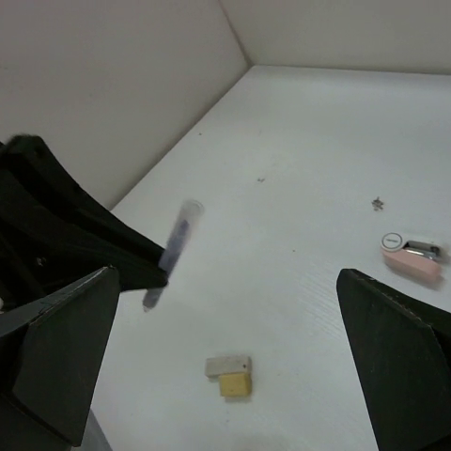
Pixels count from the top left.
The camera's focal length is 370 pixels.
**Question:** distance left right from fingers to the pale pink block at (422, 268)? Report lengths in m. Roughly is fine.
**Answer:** 0.20 metres right or so.

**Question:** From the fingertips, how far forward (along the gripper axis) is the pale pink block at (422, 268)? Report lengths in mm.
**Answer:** About 131 millimetres along the axis.

